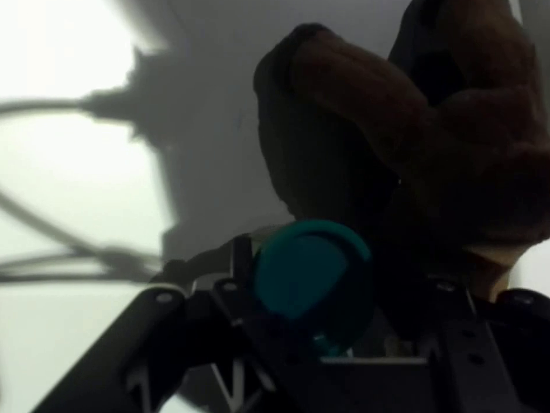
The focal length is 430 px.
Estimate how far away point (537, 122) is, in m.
0.144
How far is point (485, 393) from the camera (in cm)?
7.6
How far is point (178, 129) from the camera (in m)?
0.210
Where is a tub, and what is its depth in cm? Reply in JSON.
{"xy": [306, 266], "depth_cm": 16.3}
